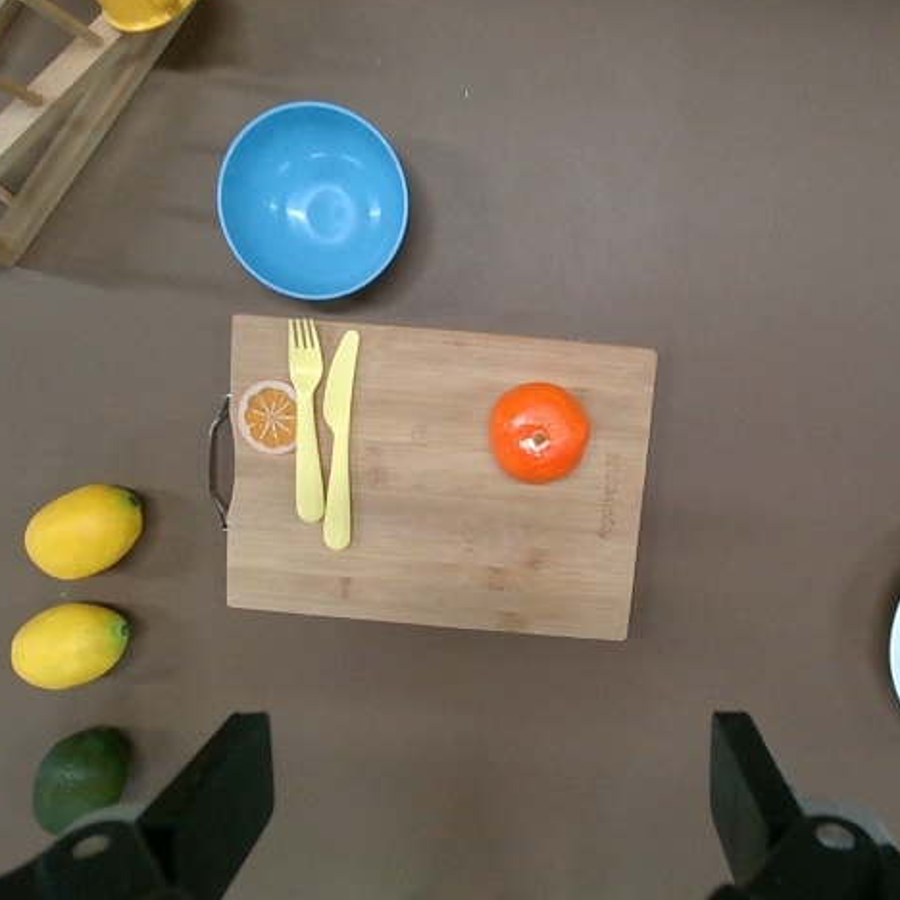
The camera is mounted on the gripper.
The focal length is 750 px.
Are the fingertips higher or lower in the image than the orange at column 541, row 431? lower
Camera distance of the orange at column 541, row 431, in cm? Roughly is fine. 53 cm
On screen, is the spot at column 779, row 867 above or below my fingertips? below
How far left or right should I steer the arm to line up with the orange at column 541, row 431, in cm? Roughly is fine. right by 1 cm
